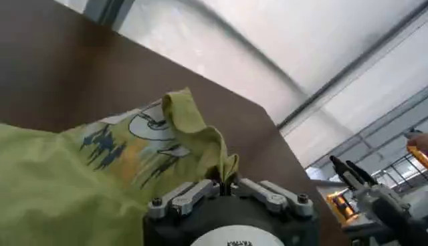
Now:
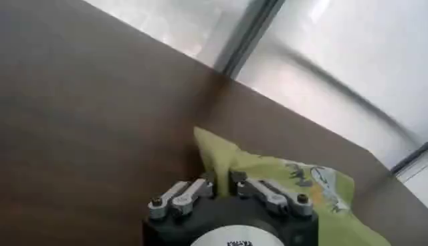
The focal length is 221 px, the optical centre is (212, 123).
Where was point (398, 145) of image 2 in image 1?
[288, 99]
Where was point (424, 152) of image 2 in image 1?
[305, 107]
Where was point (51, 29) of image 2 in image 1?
out of view
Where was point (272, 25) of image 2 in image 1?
out of view
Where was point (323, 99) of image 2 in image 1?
[222, 58]
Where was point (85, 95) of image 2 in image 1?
out of view
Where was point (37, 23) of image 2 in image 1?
out of view
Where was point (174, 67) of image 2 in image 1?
out of view
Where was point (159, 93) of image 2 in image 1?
out of view
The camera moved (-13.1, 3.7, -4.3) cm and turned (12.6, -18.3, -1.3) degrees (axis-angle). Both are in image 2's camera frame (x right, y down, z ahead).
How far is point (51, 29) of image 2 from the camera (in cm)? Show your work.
Same point in image 1: out of view, so can't triangulate
Estimated depth ≈ 33.5 cm
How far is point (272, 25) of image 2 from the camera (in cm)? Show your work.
Same point in image 1: out of view, so can't triangulate
Estimated depth ≈ 73.1 cm
